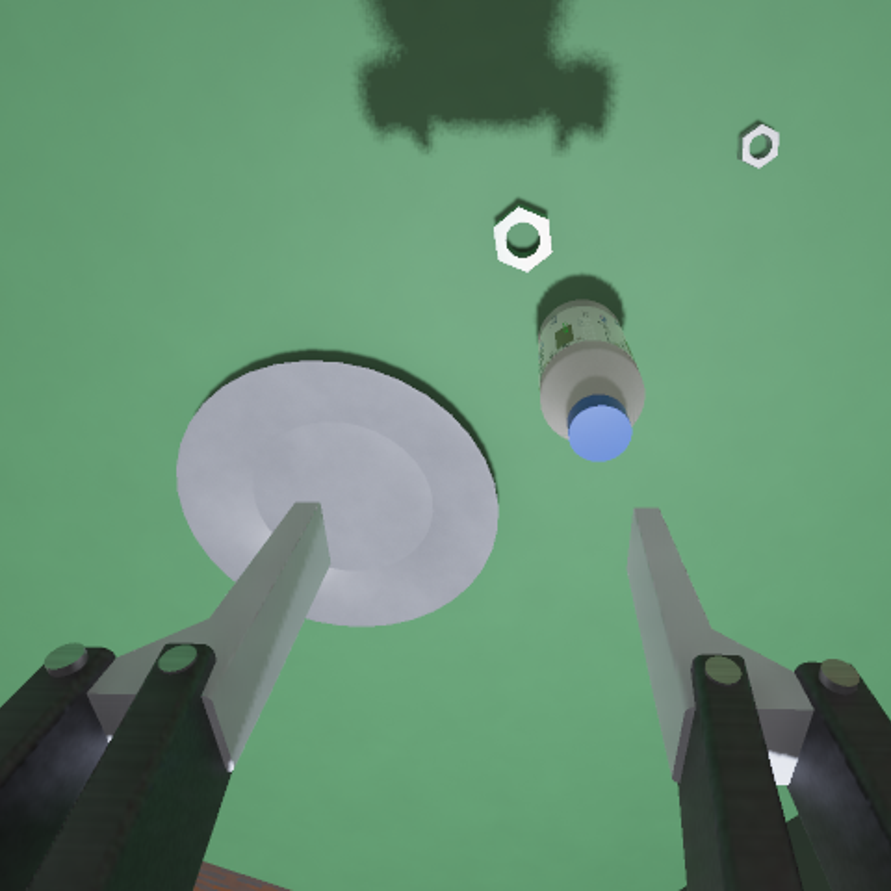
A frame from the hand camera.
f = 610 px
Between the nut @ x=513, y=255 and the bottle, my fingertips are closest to the bottle.
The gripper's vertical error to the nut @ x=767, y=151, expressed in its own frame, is 60 mm up.
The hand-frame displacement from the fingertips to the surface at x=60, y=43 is 246 mm to the left, 112 mm up and 288 mm forward.
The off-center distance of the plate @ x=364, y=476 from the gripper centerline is 113 mm to the left.
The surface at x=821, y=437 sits 388 mm from the gripper's fingertips.
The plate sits 455 mm from the camera.
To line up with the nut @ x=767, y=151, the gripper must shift right.
